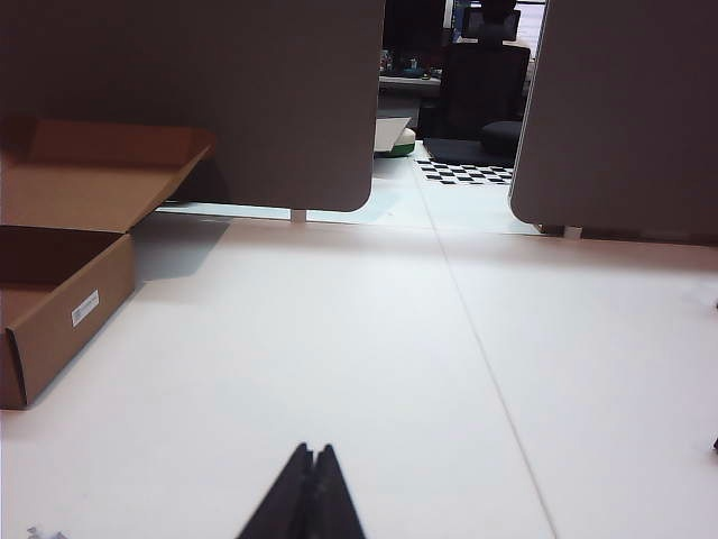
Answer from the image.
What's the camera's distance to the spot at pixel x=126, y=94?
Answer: 66.2 centimeters
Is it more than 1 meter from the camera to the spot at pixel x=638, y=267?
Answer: no
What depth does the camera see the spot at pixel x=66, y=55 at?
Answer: 64.0 centimeters
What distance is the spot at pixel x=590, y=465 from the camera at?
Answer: 34.5 centimeters
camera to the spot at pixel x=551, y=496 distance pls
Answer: 31.8 centimeters
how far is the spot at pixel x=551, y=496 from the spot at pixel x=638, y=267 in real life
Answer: 46.6 centimeters
